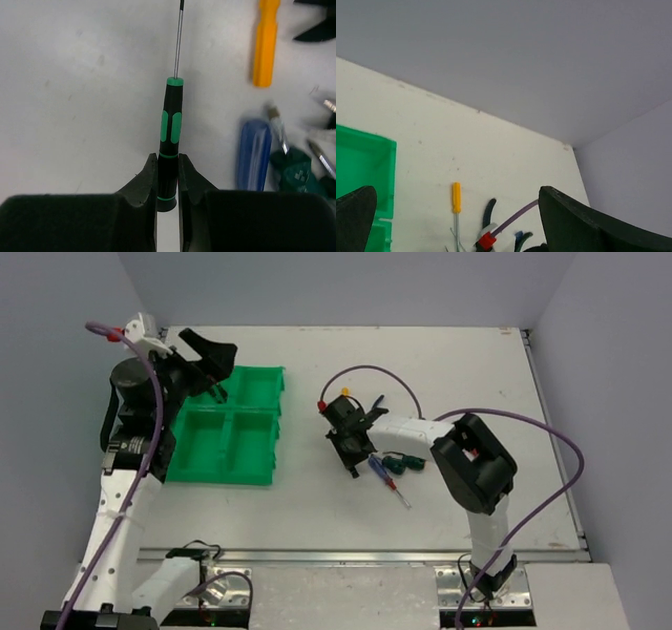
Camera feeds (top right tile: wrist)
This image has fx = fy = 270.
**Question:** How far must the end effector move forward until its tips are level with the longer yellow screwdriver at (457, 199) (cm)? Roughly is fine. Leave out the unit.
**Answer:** 22

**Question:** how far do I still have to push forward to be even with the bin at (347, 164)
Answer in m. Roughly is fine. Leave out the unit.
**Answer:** 0.22

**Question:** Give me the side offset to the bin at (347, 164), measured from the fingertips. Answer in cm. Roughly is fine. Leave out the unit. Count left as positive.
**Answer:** 21

